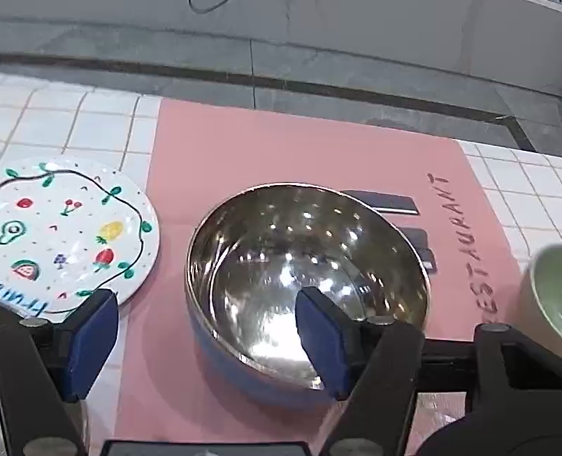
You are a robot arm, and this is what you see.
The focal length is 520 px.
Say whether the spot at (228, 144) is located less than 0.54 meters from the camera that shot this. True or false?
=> true
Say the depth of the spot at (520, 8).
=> 1.29 meters
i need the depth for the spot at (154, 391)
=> 0.26 meters
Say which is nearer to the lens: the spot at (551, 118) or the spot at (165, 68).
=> the spot at (165, 68)
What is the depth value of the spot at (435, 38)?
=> 1.36 meters
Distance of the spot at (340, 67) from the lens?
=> 1.33 meters
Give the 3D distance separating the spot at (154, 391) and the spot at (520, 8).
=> 1.46 meters
